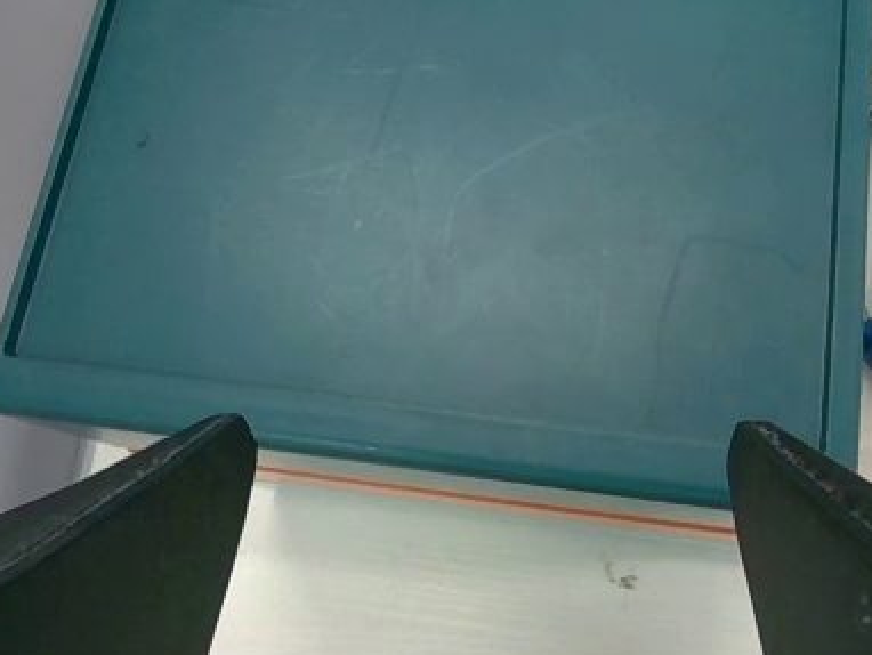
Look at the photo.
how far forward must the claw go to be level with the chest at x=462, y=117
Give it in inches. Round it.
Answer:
5 in.
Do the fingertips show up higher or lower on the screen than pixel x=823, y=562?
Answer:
Higher.
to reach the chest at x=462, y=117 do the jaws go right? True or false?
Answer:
False.
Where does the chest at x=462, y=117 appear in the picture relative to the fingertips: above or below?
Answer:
Above.
